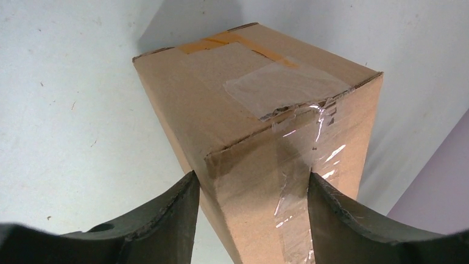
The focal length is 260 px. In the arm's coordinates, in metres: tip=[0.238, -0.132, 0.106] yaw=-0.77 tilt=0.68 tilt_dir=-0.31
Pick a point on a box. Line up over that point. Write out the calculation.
Box: pixel (265, 103)
Where the gripper would land: (254, 178)
Error right in the picture ≈ 0.004 m
Error up in the picture ≈ 0.047 m
Picture right, in the arm's axes = (cos(yaw), sin(yaw)) = (cos(-0.77), sin(-0.77)) = (0.718, -0.696)
Picture up, in the arm's axes = (-sin(yaw), cos(yaw)) = (0.696, 0.718)
Move = error right · picture right + error up · picture up = 0.004 · (0.718, -0.696) + 0.047 · (0.696, 0.718) = (0.036, 0.031) m
New position = tip + move = (0.238, -0.132) + (0.036, 0.031) = (0.274, -0.101) m
Length of the move = √(0.036² + 0.031²) = 0.048 m
Lined up before moving (within 0.02 m)? 0.048 ≥ 0.02, so no
